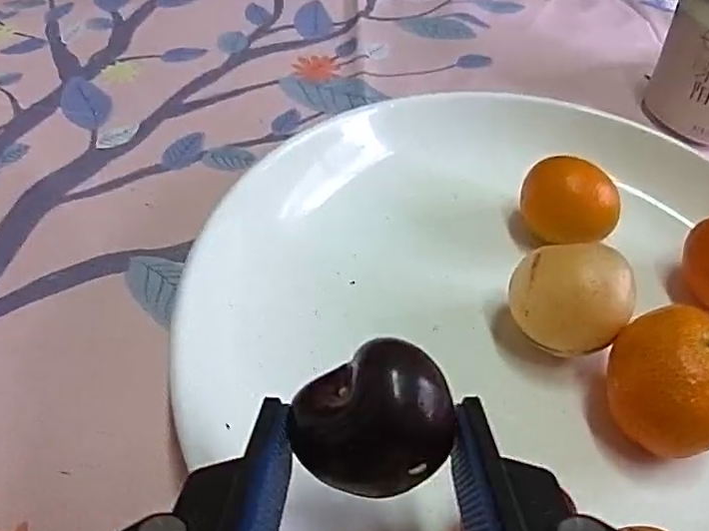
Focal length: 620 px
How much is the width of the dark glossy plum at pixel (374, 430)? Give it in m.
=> ~0.031 m.
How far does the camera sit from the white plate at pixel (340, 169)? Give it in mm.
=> ~228 mm.
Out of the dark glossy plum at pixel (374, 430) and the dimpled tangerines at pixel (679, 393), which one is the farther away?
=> The dimpled tangerines.
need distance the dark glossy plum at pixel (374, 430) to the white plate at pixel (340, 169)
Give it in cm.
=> ~13.9 cm.
